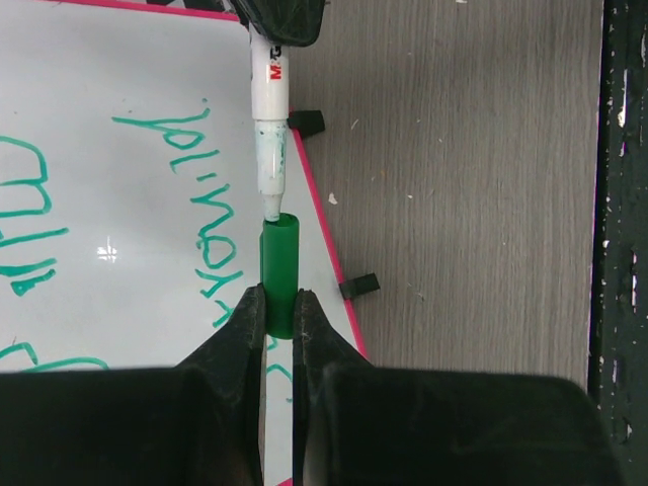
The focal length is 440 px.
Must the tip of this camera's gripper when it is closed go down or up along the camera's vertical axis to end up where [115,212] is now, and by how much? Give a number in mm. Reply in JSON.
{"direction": "up", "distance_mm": 38}

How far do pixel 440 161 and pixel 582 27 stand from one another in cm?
13.6

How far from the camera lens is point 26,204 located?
0.231 metres

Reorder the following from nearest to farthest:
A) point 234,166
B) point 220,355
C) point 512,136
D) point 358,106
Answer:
point 220,355
point 234,166
point 512,136
point 358,106

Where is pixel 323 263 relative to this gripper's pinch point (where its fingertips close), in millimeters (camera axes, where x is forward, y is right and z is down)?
(188, 15, -3)

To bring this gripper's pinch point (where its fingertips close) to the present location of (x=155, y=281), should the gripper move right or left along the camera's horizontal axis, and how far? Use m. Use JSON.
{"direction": "left", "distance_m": 0.088}

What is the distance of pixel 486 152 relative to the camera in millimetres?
347

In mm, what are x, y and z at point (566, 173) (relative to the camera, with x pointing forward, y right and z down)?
(334, 175, -50)

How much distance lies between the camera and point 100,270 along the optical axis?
0.245 metres

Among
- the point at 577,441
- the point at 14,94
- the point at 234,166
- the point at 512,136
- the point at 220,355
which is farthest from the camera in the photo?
the point at 512,136

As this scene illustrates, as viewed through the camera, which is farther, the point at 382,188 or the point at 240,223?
the point at 382,188

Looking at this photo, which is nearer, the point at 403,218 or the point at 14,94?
the point at 14,94

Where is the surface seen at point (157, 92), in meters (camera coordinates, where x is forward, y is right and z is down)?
(0.295, -0.116, -0.105)

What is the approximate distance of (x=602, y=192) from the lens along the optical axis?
32.7 cm

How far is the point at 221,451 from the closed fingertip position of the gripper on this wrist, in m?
0.102

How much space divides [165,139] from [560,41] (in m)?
0.298

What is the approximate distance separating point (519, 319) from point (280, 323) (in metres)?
0.276

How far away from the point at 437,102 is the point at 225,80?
16.8cm

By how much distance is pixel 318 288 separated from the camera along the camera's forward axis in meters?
0.328

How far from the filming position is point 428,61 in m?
0.360

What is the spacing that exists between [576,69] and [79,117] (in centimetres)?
34.9

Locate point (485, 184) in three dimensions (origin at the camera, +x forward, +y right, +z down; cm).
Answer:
(34.6, 12.2, -4.4)

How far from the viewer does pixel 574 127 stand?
0.334 m

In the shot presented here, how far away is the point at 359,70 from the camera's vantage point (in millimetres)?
373

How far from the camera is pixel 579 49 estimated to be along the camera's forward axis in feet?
1.103

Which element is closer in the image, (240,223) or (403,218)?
(240,223)

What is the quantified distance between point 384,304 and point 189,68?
23.5cm
